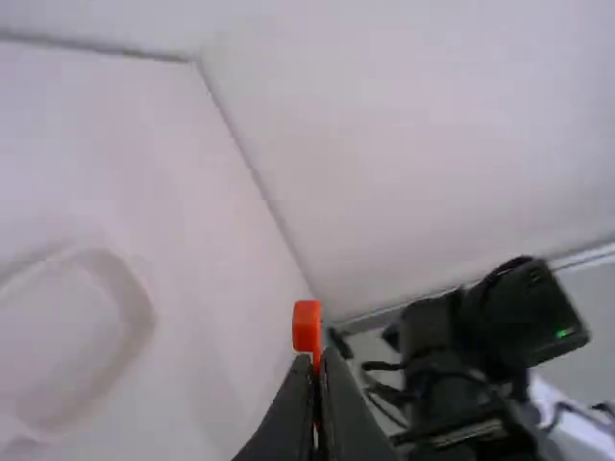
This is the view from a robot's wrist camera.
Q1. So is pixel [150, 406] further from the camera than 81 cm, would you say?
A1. no

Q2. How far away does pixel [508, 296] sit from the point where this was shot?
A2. around 24.7 cm

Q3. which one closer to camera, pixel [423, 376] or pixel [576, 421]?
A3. pixel [423, 376]

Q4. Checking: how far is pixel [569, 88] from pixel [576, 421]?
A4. around 69.5 cm

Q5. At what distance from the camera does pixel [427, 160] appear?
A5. around 88.2 cm

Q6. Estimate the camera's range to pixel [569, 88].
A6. around 78.2 cm

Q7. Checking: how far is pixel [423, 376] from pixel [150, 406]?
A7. around 36.0 cm

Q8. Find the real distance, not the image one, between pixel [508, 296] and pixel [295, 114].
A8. around 75.2 cm

